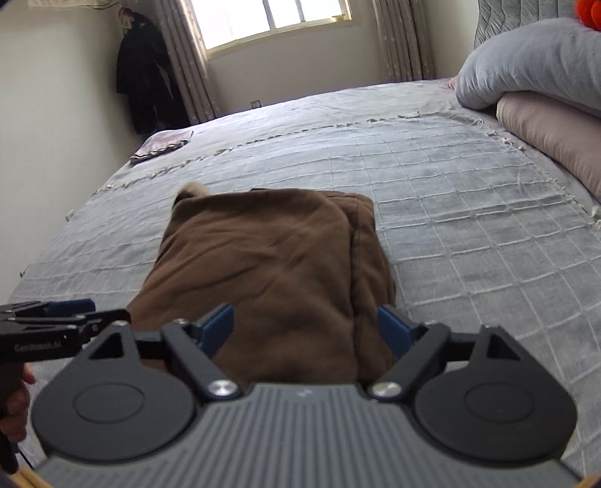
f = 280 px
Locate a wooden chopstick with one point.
not in this picture
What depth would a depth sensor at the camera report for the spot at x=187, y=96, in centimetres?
197.8 cm
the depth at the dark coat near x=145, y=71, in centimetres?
164.9 cm
